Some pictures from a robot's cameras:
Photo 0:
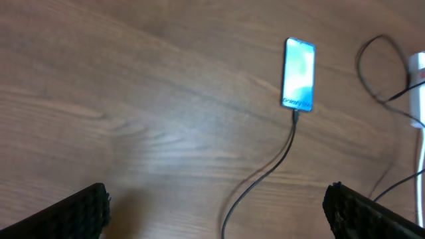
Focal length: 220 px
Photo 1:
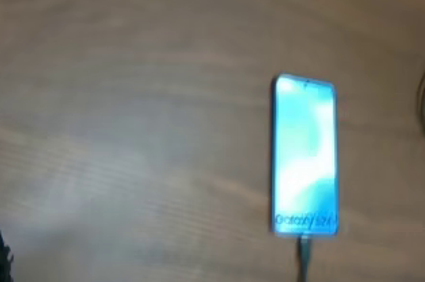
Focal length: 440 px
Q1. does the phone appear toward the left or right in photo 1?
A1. right

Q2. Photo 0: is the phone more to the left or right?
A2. right

